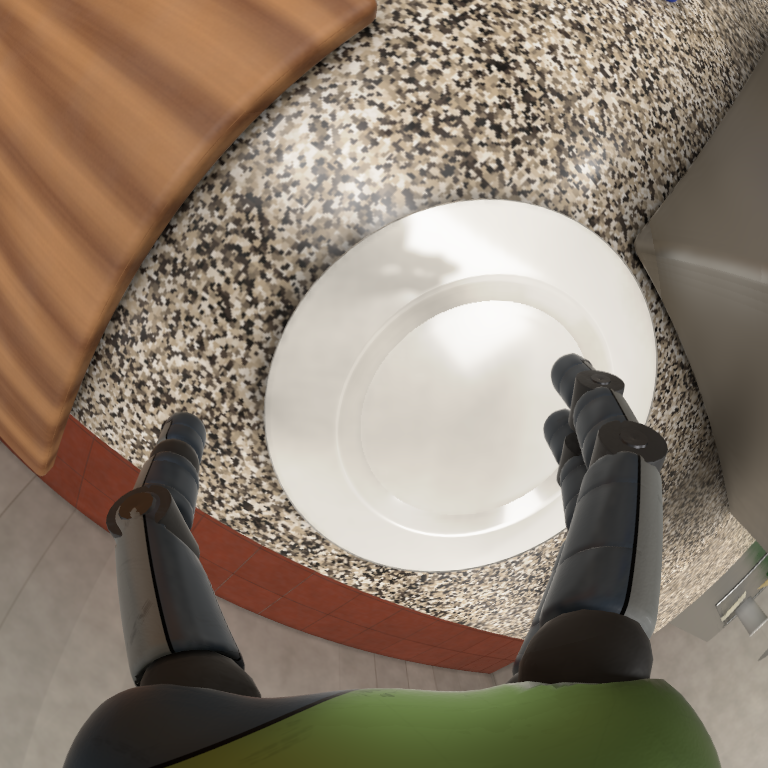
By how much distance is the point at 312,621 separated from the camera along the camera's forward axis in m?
1.770

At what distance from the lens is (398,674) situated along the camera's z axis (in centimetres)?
195.8

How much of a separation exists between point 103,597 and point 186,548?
1.935 m

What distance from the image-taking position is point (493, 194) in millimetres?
177

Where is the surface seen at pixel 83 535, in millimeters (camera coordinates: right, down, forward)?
(-1538, 775, 1268)

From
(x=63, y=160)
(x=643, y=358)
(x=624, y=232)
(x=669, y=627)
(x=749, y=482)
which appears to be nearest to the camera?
(x=63, y=160)

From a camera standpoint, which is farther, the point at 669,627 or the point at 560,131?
the point at 669,627

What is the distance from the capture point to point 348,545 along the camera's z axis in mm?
251

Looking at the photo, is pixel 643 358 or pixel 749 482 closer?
pixel 643 358

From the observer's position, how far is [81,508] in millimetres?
1333

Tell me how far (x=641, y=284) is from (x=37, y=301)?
40.8cm

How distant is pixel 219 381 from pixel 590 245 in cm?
23.9

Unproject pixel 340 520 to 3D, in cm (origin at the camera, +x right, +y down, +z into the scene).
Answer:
(-3.1, 9.7, 24.1)

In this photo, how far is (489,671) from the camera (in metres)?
2.433

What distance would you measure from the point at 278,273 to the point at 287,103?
0.098 m

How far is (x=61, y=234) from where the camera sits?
13.6 cm

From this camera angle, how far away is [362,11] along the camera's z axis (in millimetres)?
110

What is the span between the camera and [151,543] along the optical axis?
61 millimetres

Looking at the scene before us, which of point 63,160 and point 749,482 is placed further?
point 749,482

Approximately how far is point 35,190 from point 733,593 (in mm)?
1825

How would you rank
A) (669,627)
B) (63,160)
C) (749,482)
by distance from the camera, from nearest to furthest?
(63,160) → (749,482) → (669,627)

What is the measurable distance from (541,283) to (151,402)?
0.259 meters

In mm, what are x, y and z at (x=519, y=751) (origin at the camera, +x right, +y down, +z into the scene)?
(12, 32, 18)
